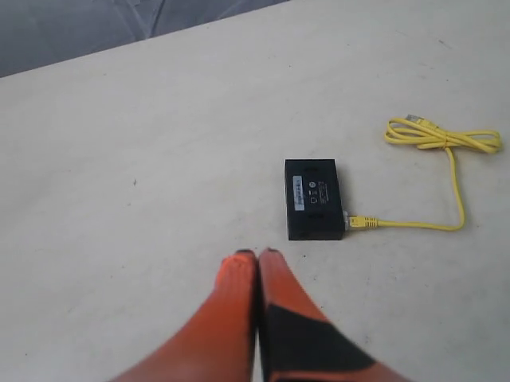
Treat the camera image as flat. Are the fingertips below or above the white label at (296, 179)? Below
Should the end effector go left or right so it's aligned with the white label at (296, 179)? Right
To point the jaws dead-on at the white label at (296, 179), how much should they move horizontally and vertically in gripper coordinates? 4.3 centimetres right, 7.6 centimetres down
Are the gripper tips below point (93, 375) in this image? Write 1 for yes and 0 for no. 0
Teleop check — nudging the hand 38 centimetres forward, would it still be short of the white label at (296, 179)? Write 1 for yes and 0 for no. 0
